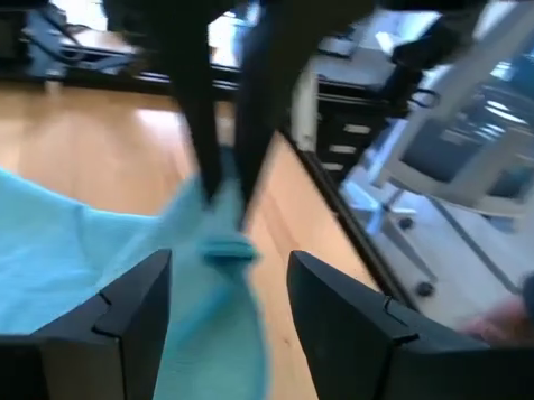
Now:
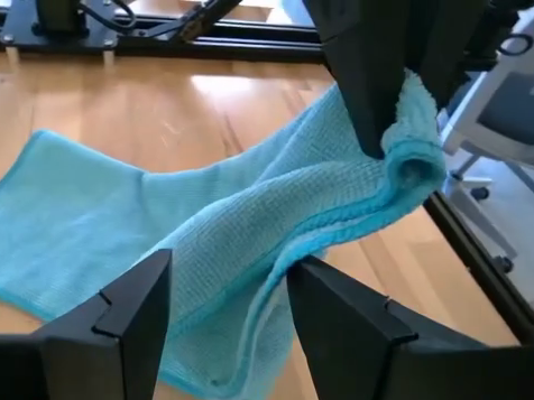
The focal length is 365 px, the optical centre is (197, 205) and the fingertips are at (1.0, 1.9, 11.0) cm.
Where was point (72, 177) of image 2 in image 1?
[6, 210]
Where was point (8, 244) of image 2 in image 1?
out of view
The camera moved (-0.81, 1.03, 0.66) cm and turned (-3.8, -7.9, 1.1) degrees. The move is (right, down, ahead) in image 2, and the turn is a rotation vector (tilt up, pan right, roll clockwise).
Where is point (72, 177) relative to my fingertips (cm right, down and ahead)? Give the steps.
Match in image 1: (6, 210)
Lens distortion: small
With the camera's turn undone = (6, 210) rotated by (3.8, 7.9, -1.1) degrees = (66, 189)
Parallax in y = 189 - 177 = 12 px
Pixels from centre = 189 - 205 = -16 px
Depth = (focal length × move down - pixels from centre × move ahead) / parallax = (365 × 1.03 - (-16) × 0.66) / 12 = (375.95 - (-10.56)) / 12 = 386.51 / 12 = 32.2 cm
Right of the camera = (x - centre x) × depth / focal length = (72 - 197) × 32.2 / 365 = -11.0 cm
Down from the camera = (y - centre y) × depth / focal length = (177 - 205) × 32.2 / 365 = -2.5 cm
Offset = (right, down, depth) - fingertips = (-11.0, -2.5, 32.2) - (1.0, 1.9, 11.0) = (-12.0, -4.4, 21.2) cm
Between the fingers? no
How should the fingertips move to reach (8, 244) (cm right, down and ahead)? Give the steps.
Match in image 1: out of view, so can't triangulate
Depth by eye ≈ 26.7 cm
Right of the camera ≈ -14.0 cm
Down from the camera ≈ 2.9 cm
Offset = (right, down, depth) - fingertips = (-14.0, 2.9, 26.7) - (1.0, 1.9, 11.0) = (-15.0, 1.0, 15.7) cm
Between the fingers? no
